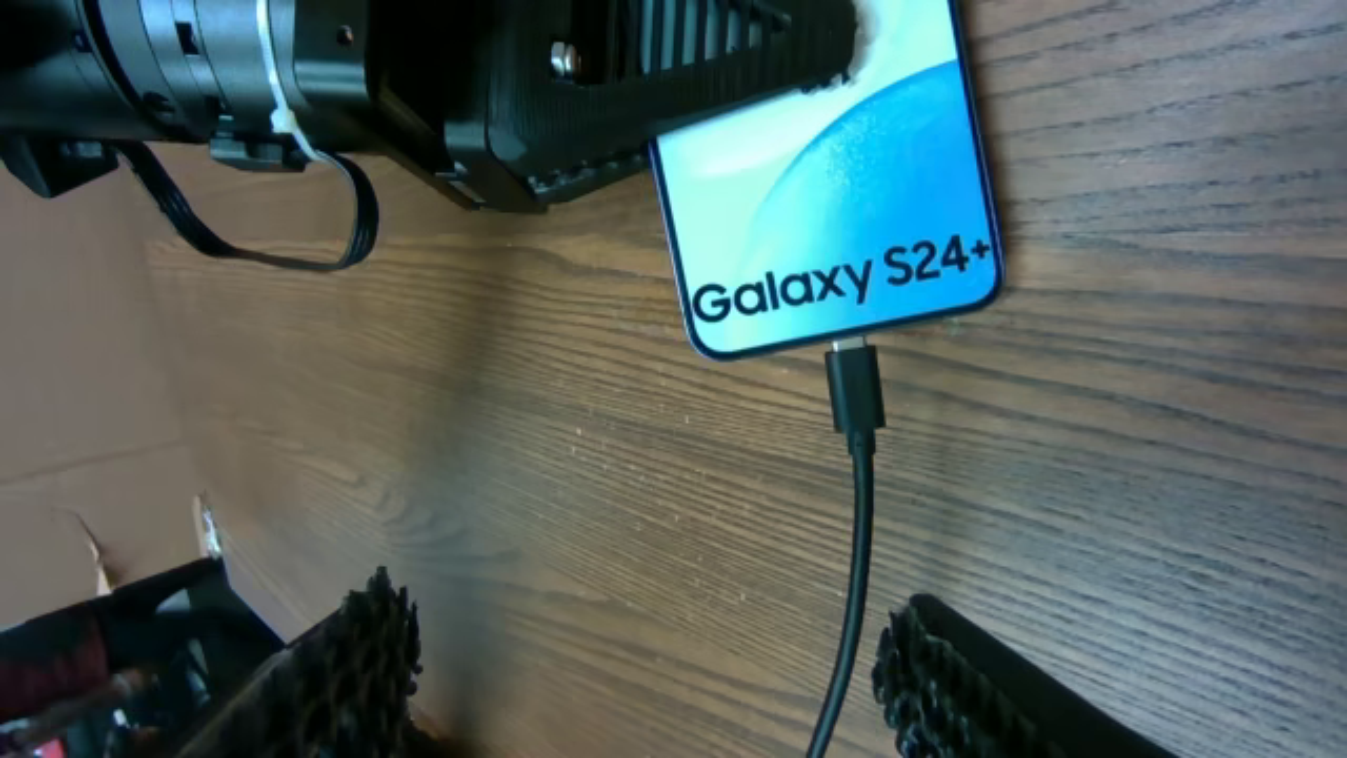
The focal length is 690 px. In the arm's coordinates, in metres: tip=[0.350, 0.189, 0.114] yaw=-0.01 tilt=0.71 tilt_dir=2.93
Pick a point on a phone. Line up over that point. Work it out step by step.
Phone: pixel (826, 188)
Going straight down, the gripper lands at: (962, 404)
Offset right in the image ≈ -0.026 m
Offset up in the image ≈ 0.057 m
Image right, in the arm's axes = (cos(yaw), sin(yaw)) = (cos(-0.01), sin(-0.01)) = (1.000, -0.010)
Image up, in the arm's axes = (-sin(yaw), cos(yaw)) = (0.010, 1.000)
Move = offset right * image right + offset up * image up = -0.026 * (1.000, -0.010) + 0.057 * (0.010, 1.000) = (-0.025, 0.057) m
Goal = tip + move = (0.350, 0.189) + (-0.025, 0.057) = (0.325, 0.246) m
Distance to move = sqrt((-0.025)^2 + 0.057^2) = 0.062 m
Lined up already (within 0.02 m)? 0.062 >= 0.02, so no
